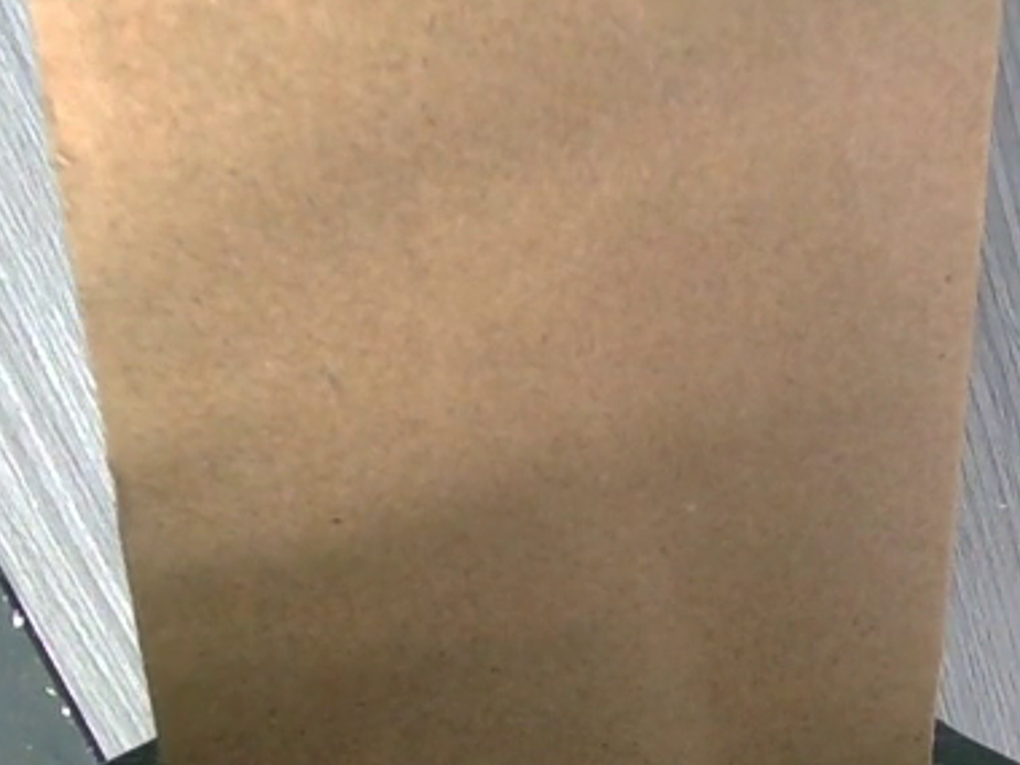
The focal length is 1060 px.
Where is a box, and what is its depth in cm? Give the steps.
Pixel: (548, 428)
Endpoints: (124, 534), (951, 534)
Size in pixels = 951 - 124 = 827 px
Actual size ≈ 5.9 cm
Distance from the camera = focal length × actual size / size in pixels = 1060 × 5.9 / 827 = 7.6 cm
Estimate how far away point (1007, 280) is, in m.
0.246
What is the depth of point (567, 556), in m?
0.075
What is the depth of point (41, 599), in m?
0.299
